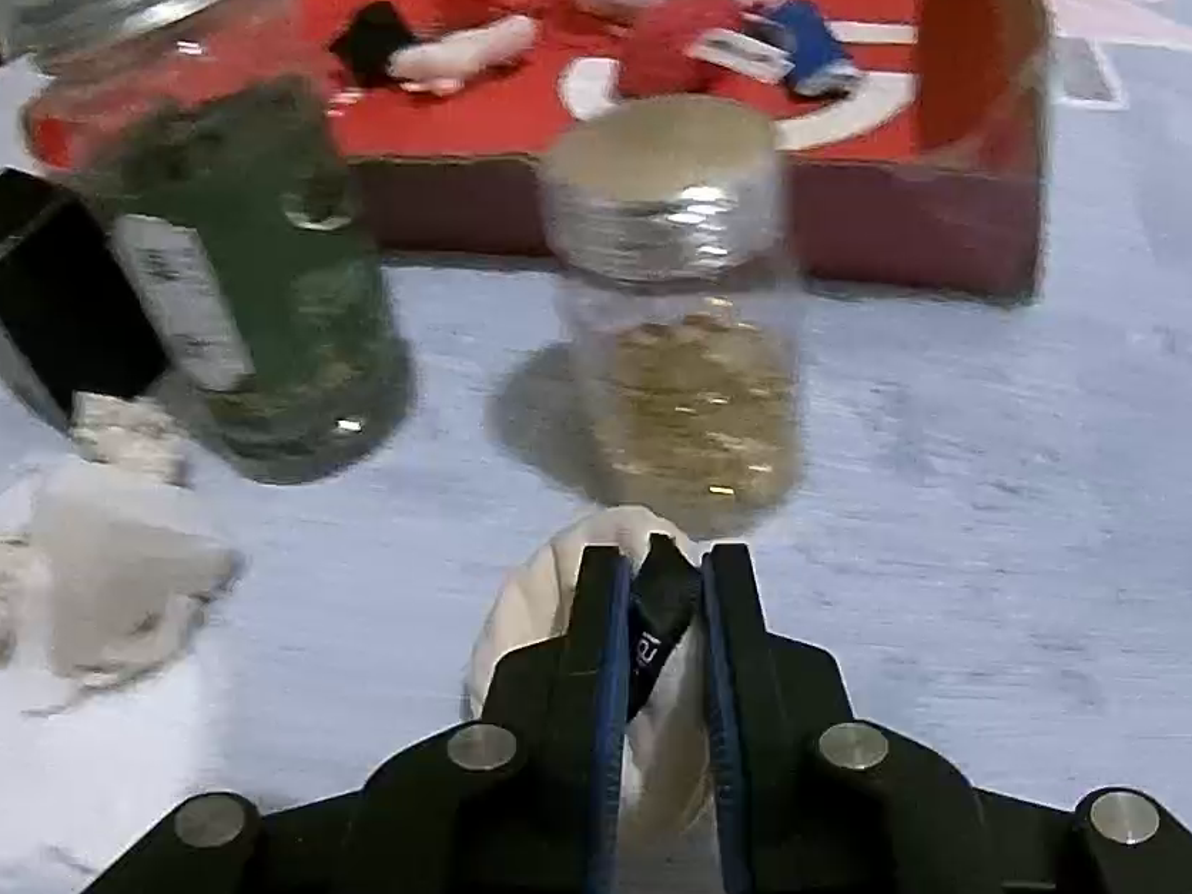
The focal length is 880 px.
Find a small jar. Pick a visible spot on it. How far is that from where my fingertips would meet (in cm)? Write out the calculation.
Where the fingertips would meet: pixel (664, 593), depth ~ 12.9 cm
Small jar: pixel (668, 201), depth ~ 13.1 cm
Ahead = object depth - fingertip depth = 13.1 - 12.9 = 0.2 cm
Right of the fingertips ~ 0.1 cm
Down from the fingertips ~ -5.9 cm
Distance = sqrt(ahead**2 + right**2 + down**2) = sqrt(0.2**2 + 0.1**2 + (-5.9)**2) = 5.9 cm
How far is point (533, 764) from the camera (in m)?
0.074
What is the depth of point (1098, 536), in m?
0.160
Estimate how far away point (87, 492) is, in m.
0.164
